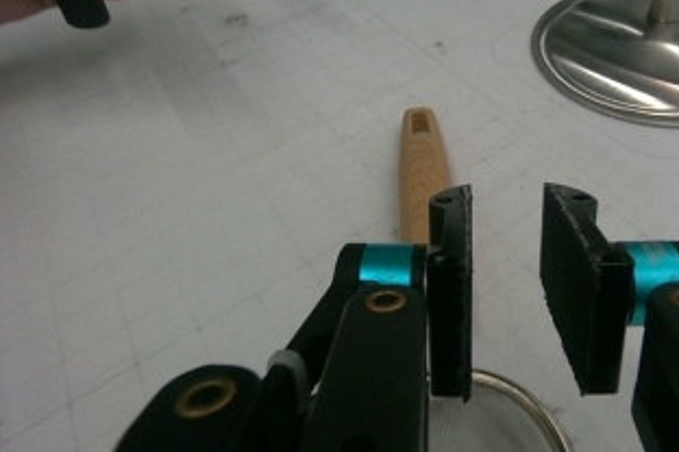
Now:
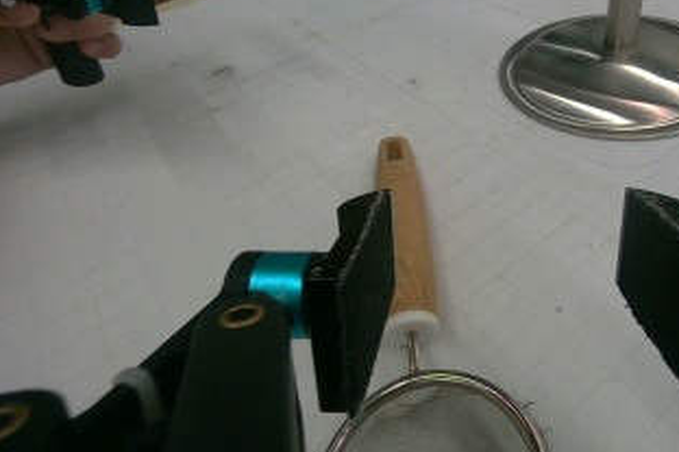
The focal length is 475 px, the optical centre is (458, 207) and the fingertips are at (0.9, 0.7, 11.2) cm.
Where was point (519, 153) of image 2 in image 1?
[550, 133]
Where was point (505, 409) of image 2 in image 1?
[533, 413]
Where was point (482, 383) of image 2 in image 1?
[507, 383]
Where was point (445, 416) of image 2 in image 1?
[470, 414]
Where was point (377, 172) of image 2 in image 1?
[401, 145]
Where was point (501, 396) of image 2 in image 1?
[528, 399]
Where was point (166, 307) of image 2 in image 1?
[182, 275]
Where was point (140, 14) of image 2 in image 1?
out of view
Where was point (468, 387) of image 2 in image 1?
[492, 387]
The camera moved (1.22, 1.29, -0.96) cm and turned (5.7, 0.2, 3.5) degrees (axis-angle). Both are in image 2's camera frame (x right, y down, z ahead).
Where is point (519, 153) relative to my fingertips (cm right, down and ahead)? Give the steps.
In image 1: (550, 133)
Lens distortion: small
With the camera's turn undone = (550, 133) rotated by (-5.7, -0.2, -3.5) degrees = (544, 175)
Parallax in x = 544 − 519 = 25 px
Pixels from centre = 544 − 458 = 86 px
Depth = (focal length × move right − pixels from centre × move ahead) ÷ parallax = (475 × 1.22 − 86 × (-0.96)) ÷ 25 = (579.5 − (-82.56)) ÷ 25 = 662.06 ÷ 25 = 26.5 cm
Right of the camera = (x − centre x) × depth ÷ focal length = (519 − 458) × 26.5 ÷ 475 = 3.4 cm
Down from the camera = (y − centre y) × depth ÷ focal length = (153 − 207) × 26.5 ÷ 475 = -3.0 cm
Offset = (right, down, depth) − fingertips = (3.4, -3.0, 26.5) − (0.9, 0.7, 11.2) = (2.5, -3.7, 15.3) cm
Is that point where the fingertips would close? no
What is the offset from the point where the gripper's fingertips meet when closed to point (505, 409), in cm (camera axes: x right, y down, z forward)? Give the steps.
In image 1: (533, 413)
Lens distortion: small
With the camera's turn undone = (533, 413) rotated by (-5.7, -0.2, -3.5) degrees = (550, 466)
Parallax in y = 466 − 409 = 57 px
Pixels from centre = 466 − 207 = 259 px
Depth = (focal length × move down − pixels from centre × move ahead) ÷ parallax = (475 × 1.29 − 259 × (-0.96)) ÷ 57 = (612.75 − (-248.64)) ÷ 57 = 861.39 ÷ 57 = 15.1 cm
Right of the camera = (x − centre x) × depth ÷ focal length = (505 − 458) × 15.1 ÷ 475 = 1.5 cm
Down from the camera = (y − centre y) × depth ÷ focal length = (409 − 207) × 15.1 ÷ 475 = 6.4 cm
Offset = (right, down, depth) − fingertips = (1.5, 6.4, 15.1) − (0.9, 0.7, 11.2) = (0.6, 5.7, 3.9) cm
Is that point where the fingertips would close? no
